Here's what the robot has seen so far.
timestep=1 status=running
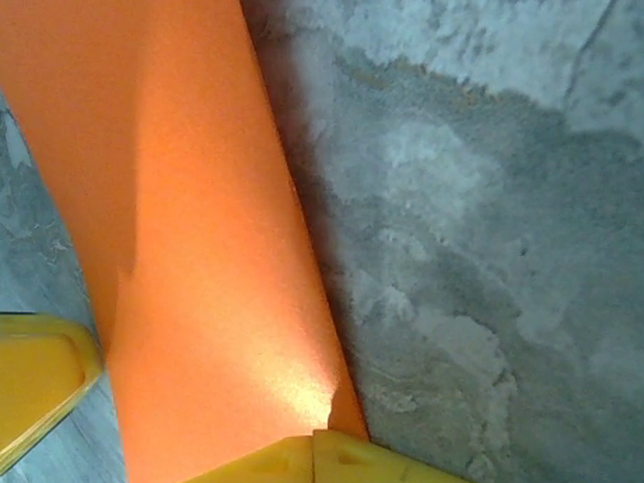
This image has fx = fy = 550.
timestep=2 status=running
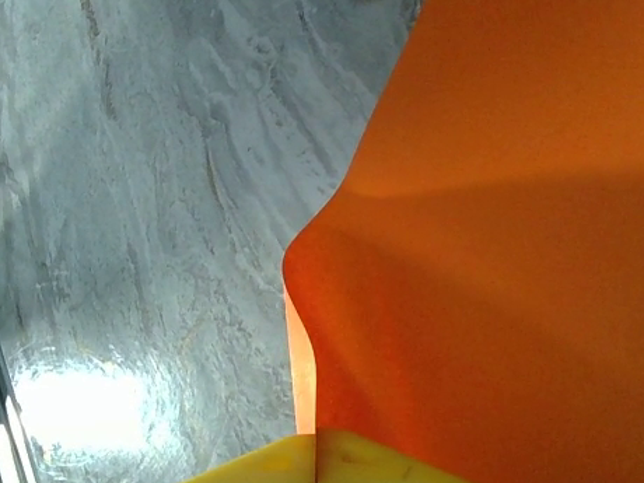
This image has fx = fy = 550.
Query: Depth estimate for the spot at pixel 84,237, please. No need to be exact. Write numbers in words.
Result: Two hundred forty-seven millimetres
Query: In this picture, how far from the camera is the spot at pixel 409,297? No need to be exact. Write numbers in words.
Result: One hundred sixteen millimetres
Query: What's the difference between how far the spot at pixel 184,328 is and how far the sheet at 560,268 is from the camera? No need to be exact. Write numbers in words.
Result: Eighty-six millimetres
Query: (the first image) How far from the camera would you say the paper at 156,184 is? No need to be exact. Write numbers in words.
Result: One hundred eight millimetres
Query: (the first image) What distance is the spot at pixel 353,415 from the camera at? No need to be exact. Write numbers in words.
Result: Eighty-four millimetres
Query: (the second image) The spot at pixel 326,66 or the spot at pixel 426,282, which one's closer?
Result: The spot at pixel 426,282
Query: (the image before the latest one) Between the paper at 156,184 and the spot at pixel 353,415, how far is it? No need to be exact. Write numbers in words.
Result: Fifty-nine millimetres
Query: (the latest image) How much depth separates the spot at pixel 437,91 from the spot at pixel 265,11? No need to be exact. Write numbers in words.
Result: Forty-nine millimetres
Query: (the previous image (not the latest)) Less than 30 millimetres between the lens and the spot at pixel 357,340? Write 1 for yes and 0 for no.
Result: 0
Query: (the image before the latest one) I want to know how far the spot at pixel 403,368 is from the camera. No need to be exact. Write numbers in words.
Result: Seventy-five millimetres
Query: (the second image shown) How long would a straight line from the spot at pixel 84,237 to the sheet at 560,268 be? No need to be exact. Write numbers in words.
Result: Two hundred thirteen millimetres
